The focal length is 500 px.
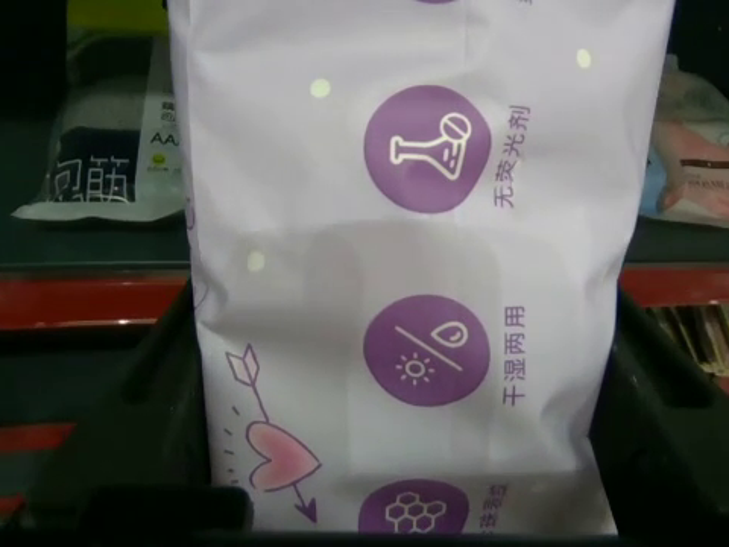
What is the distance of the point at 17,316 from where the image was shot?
340mm

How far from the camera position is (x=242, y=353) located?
0.290 feet

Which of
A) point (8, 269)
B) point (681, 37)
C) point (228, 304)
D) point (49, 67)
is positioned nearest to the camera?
point (228, 304)

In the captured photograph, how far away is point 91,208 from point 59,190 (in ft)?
0.083

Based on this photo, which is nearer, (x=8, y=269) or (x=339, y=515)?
(x=339, y=515)

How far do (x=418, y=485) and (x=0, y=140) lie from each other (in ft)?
1.402

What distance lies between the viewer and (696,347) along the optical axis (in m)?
0.840

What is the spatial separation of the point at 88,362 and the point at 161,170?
1.602 ft

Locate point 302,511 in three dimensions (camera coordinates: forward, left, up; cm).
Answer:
(9.5, 1.2, -4.6)

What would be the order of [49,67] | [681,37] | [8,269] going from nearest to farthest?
1. [8,269]
2. [49,67]
3. [681,37]

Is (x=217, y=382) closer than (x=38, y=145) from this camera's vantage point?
Yes

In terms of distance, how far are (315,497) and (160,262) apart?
29.1cm

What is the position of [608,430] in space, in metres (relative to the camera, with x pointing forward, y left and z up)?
(0.093, -0.045, -0.029)

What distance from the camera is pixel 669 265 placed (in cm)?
43.1

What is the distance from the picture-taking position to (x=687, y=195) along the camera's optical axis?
417 millimetres

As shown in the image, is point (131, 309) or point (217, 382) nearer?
point (217, 382)

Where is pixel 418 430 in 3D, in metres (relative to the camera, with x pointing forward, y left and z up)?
(0.091, -0.010, -0.029)

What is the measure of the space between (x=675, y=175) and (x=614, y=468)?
41.1 cm

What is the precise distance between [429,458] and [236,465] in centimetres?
3.7

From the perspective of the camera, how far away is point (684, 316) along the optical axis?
0.855 metres

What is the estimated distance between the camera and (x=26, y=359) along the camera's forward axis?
2.258ft

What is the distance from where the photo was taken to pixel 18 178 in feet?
1.187

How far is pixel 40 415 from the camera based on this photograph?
66.4cm
